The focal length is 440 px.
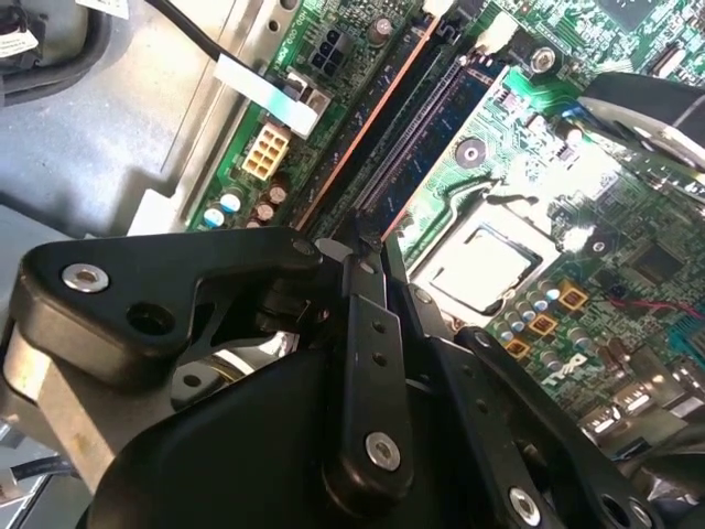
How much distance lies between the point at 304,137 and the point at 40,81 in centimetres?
10.4

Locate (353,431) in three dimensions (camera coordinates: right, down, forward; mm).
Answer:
(0, 25, 65)

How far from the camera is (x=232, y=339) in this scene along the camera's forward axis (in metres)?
0.103

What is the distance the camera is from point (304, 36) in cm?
14.8

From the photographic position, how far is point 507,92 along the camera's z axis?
0.158 meters

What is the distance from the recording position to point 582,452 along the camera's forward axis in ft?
0.281

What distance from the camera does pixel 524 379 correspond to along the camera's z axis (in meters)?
0.107

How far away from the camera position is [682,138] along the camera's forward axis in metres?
0.099

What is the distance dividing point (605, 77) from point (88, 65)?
0.178 metres

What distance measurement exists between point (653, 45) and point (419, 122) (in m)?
0.085

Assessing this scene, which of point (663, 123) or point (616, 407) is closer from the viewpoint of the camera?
point (663, 123)

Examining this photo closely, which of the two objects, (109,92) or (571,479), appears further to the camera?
(109,92)

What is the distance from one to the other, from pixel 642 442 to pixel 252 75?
0.750 ft

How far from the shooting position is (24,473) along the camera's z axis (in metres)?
0.132

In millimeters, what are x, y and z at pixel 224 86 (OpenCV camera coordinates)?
(-50, -69, 169)

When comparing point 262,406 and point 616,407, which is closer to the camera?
point 262,406

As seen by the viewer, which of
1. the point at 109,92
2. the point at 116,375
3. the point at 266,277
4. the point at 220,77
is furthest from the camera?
the point at 109,92

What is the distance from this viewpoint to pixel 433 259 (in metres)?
0.190

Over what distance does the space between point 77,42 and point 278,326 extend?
0.142 metres

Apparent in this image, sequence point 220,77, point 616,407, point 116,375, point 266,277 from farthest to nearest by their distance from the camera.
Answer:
point 616,407 → point 220,77 → point 266,277 → point 116,375

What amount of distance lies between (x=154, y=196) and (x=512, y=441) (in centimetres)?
16.6

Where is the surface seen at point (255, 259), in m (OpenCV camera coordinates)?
(-0.021, -0.001, 0.097)

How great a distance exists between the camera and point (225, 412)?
2.59 inches
